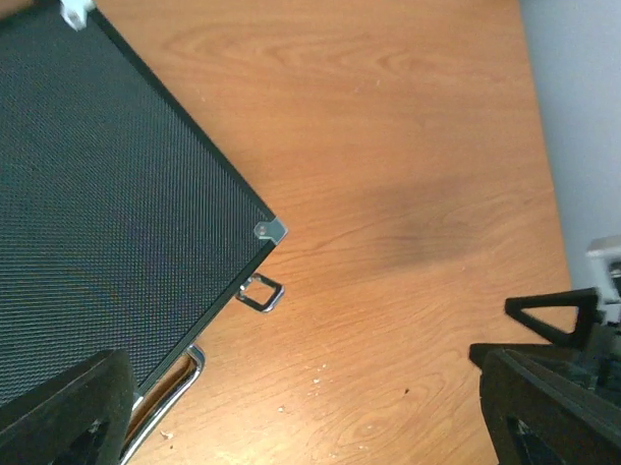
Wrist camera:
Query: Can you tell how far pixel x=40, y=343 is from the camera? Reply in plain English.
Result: Looks like 20.2 centimetres.
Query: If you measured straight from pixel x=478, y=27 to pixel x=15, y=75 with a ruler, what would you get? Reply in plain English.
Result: 59.7 centimetres or so.
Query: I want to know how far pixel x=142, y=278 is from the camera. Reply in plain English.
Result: 23.3 centimetres or so.
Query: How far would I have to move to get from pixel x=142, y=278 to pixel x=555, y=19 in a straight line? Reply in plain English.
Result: It comes to 77.6 centimetres.
